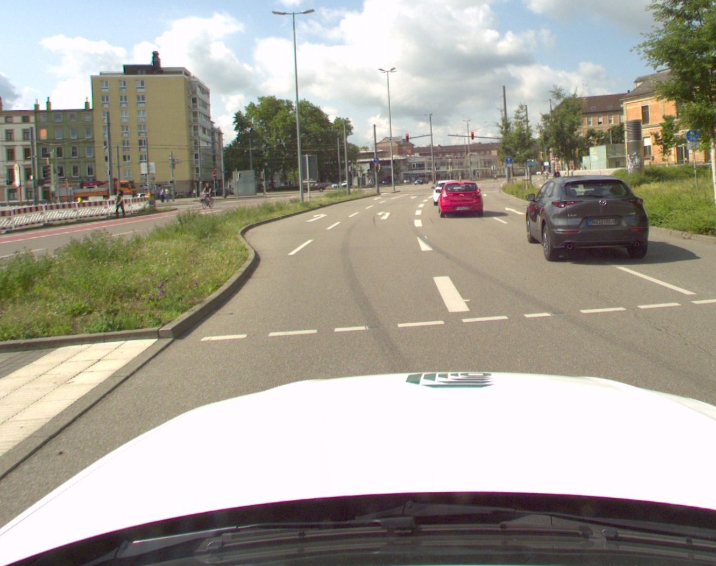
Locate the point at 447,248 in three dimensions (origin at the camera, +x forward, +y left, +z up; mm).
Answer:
(11358, -1993, 713)

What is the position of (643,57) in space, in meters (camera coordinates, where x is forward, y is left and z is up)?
(10.01, -6.29, 4.79)

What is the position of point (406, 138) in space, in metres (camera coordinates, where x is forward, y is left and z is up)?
(52.67, -5.09, 14.69)

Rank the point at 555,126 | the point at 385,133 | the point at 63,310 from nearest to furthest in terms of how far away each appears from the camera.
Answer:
the point at 63,310 < the point at 555,126 < the point at 385,133

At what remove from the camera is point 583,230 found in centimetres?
804

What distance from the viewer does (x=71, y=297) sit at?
8079mm

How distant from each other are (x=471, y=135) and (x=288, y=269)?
4646 centimetres

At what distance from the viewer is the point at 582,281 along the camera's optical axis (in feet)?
23.6

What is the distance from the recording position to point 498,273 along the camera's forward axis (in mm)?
8347

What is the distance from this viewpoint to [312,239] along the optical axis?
48.1 feet

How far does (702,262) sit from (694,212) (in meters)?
3.78

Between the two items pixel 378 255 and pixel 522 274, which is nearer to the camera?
pixel 522 274

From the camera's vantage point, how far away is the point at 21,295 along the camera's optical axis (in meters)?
8.36

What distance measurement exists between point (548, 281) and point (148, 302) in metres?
5.33

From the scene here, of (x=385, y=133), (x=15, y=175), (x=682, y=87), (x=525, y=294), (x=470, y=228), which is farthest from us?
(x=385, y=133)

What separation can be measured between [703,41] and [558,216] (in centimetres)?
611

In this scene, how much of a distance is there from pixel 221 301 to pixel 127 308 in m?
1.05

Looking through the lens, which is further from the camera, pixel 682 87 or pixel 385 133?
pixel 385 133

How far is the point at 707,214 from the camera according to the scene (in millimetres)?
10905

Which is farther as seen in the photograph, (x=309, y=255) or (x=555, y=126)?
(x=555, y=126)

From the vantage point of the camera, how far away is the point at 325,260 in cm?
1063

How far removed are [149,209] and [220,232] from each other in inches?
902

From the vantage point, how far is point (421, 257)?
33.6 ft
